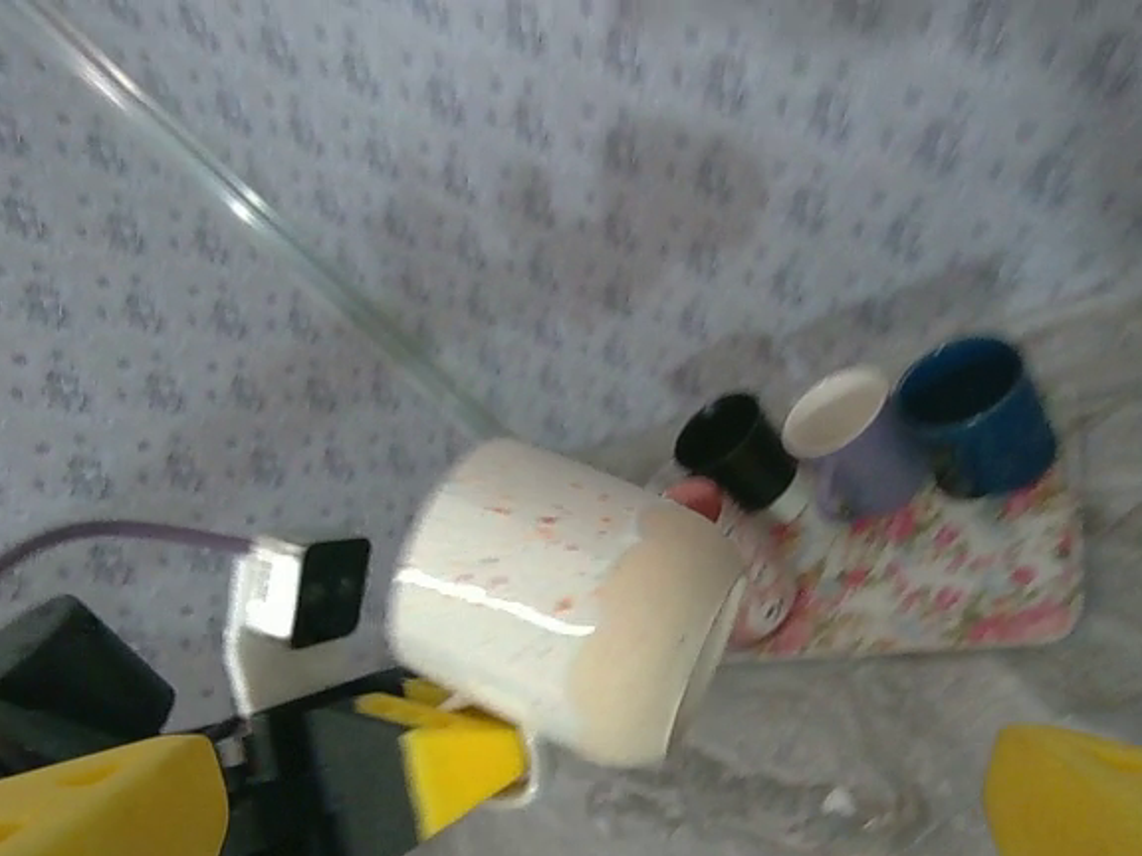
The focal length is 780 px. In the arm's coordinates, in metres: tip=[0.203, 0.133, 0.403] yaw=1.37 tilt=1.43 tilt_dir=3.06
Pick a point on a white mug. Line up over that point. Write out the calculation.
White mug: pixel (562, 595)
Going straight down, the gripper lands: below the picture
Offset right in the picture ≈ -0.058 m
Offset up in the picture ≈ 0.109 m
Picture right, in the arm's axes = (cos(yaw), sin(yaw)) = (cos(1.37), sin(1.37)) = (0.199, 0.980)
Picture up, in the arm's axes = (-sin(yaw), cos(yaw)) = (-0.980, 0.199)
Move = offset right × picture right + offset up × picture up = -0.058 × (0.199, 0.980) + 0.109 × (-0.980, 0.199) = (-0.118, -0.035) m
New position = tip + move = (0.203, 0.133) + (-0.118, -0.035) = (0.085, 0.098) m
Distance to move = √((-0.118)² + (-0.035)²) = 0.123 m
Already lined up (within 0.02 m)? 0.123 ≥ 0.02, so no
